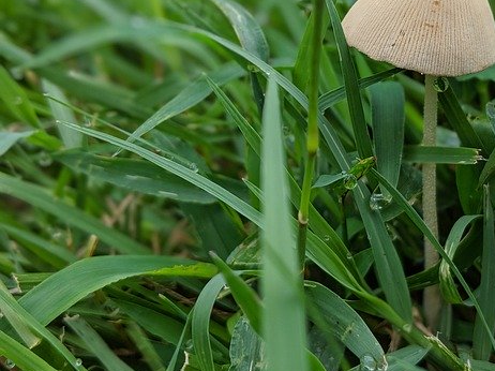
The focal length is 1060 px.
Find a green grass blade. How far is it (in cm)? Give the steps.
Pixel: (178, 172)
Edge pixels: (66, 124), (259, 214)
Span in pixels = √((259 − 66)² + (214 − 124)²) = 213 px
Real span ≈ 4.1 cm
Depth = focal length × real span / span in pixels = 1060 × 4.1 / 213 = 20.4 cm
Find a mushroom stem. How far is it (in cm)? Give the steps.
Pixel: (430, 202)
Edge pixels: (430, 75), (434, 330)
Span in pixels = √((434 − 430)² + (330 − 75)²) = 255 px
Real span ≈ 5.1 cm
Depth = focal length × real span / span in pixels = 1060 × 5.1 / 255 = 21.2 cm
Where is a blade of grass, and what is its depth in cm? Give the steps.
Pixel: (101, 277)
Edge pixels: (19, 300), (212, 266)
Span in pixels = √((212 − 19)² + (300 − 266)²) = 196 px
Real span ≈ 3.8 cm
Depth = focal length × real span / span in pixels = 1060 × 3.8 / 196 = 20.6 cm
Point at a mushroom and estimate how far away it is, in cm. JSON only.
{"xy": [426, 44], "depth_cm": 19.1}
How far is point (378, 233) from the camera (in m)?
0.21
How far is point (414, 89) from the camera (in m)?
0.26
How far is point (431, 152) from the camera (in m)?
0.21
